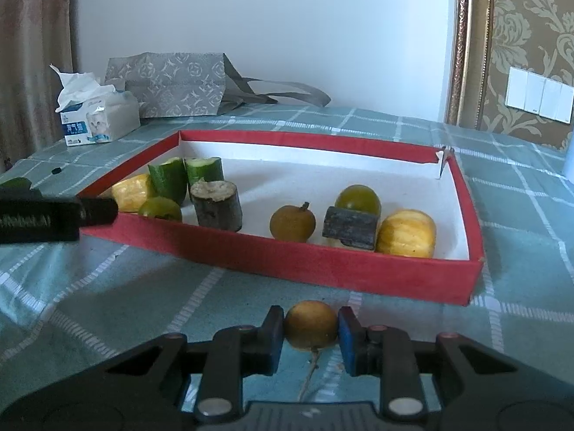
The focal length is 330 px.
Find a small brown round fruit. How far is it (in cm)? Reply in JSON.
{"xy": [311, 324], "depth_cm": 13.2}
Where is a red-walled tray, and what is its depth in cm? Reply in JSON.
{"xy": [320, 263], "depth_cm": 18.3}
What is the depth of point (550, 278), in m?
0.20
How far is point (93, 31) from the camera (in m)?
0.79
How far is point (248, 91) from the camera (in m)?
0.62
